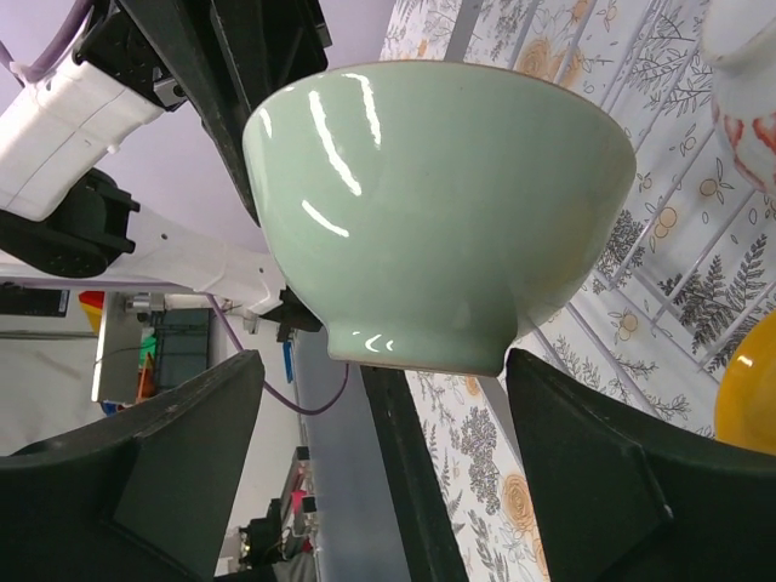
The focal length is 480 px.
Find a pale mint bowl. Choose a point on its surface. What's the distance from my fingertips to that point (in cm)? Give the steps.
Where the fingertips would meet: pixel (384, 357), depth ≈ 14.9 cm
Pale mint bowl: pixel (440, 200), depth ≈ 10.3 cm
Forward = object depth - fingertip depth = 10.3 - 14.9 = -4.6 cm
Right of the fingertips ≈ 1.3 cm
Down from the fingertips ≈ -4.0 cm
Straight-line distance = √(forward² + right² + down²) = √((-4.6)² + 1.3² + (-4.0)²) = 6.2 cm
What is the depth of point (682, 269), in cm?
23.9
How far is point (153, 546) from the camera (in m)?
0.080
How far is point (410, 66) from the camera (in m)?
0.098
